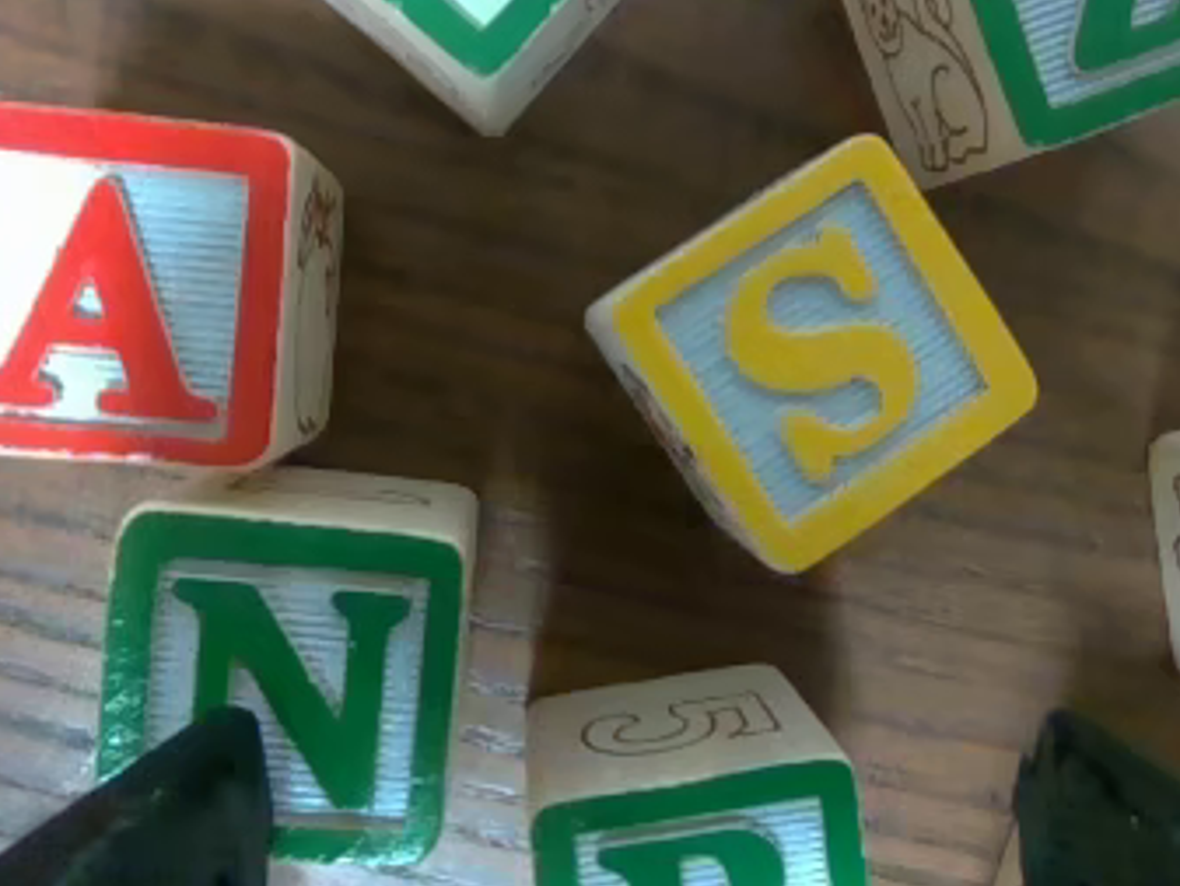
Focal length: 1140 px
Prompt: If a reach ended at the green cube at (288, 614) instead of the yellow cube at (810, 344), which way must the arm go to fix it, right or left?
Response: Right.

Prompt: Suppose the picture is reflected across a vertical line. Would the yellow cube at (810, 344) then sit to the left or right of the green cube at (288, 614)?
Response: Left.

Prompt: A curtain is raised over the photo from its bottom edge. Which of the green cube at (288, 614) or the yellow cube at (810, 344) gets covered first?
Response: The green cube.

